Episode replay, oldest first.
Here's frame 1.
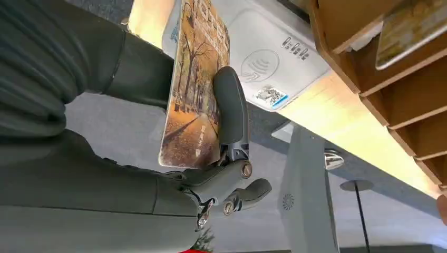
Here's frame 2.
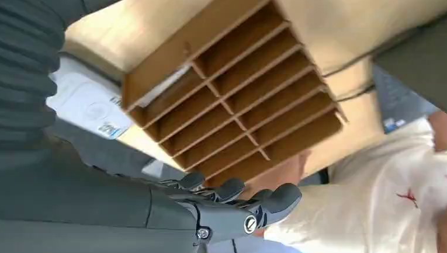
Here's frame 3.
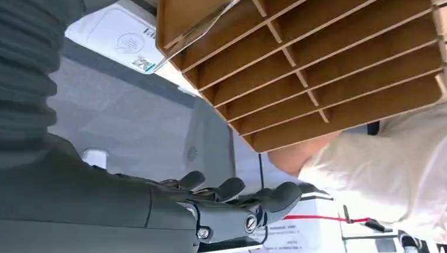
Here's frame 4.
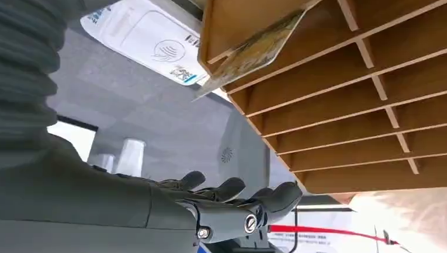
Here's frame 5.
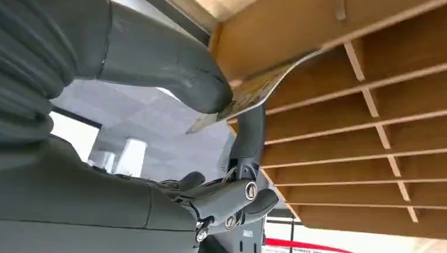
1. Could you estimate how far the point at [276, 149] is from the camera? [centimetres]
Approximately 24 cm
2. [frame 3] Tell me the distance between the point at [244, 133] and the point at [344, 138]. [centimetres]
Approximately 38 cm
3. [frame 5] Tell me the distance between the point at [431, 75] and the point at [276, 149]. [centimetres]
Approximately 13 cm
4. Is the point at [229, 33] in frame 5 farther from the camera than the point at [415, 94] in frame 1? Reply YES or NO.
YES
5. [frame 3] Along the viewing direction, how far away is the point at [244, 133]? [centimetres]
Approximately 32 cm
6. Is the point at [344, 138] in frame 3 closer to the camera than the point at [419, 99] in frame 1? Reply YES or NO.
NO
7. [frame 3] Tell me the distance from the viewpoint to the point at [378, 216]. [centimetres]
Approximately 57 cm
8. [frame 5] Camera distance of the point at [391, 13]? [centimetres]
Approximately 13 cm
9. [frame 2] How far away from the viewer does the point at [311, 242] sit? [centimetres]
Approximately 60 cm
